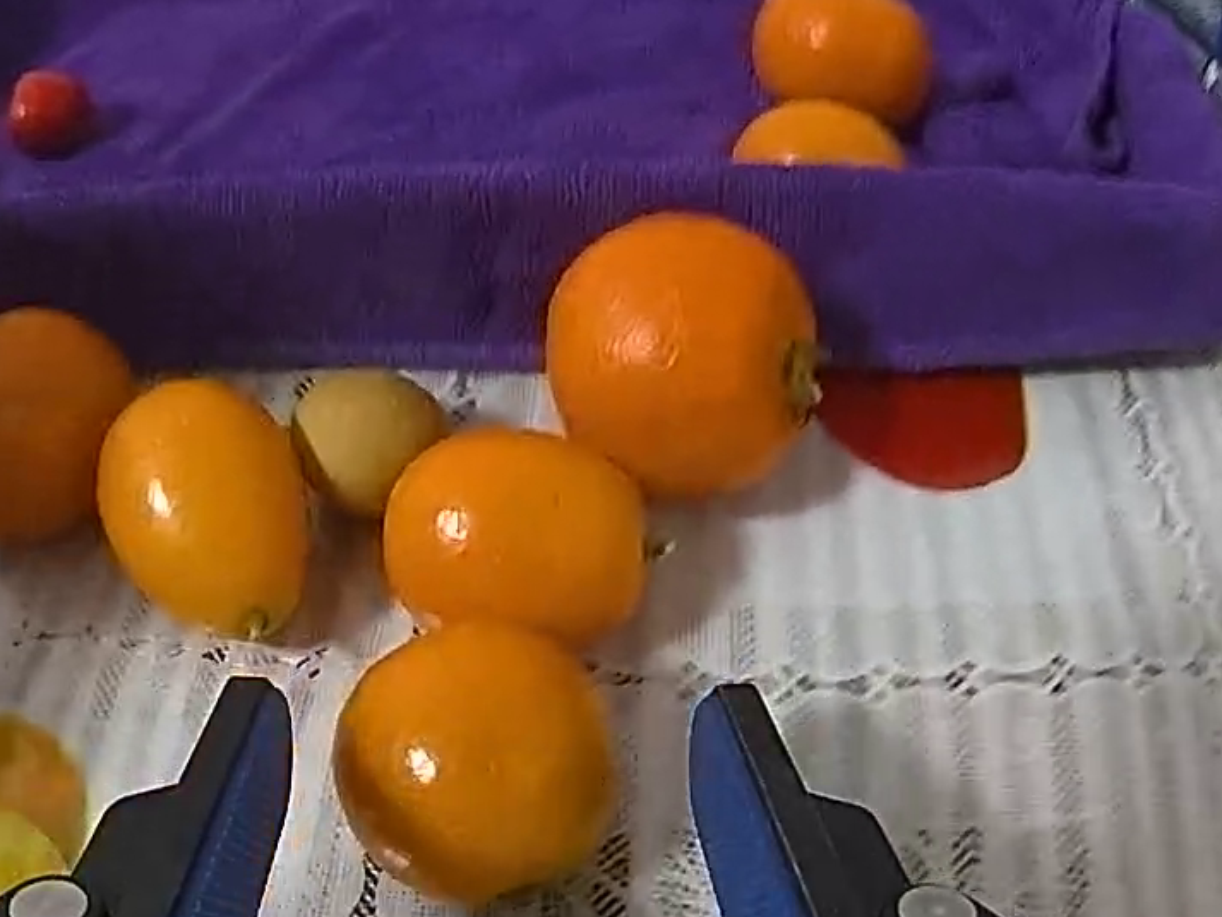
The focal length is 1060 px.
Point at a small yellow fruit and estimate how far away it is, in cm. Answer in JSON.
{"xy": [369, 441], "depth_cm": 15.8}
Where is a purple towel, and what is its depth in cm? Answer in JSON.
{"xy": [468, 47], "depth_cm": 26.4}
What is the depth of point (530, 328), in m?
0.18
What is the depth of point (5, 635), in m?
0.16
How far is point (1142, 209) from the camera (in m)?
0.15
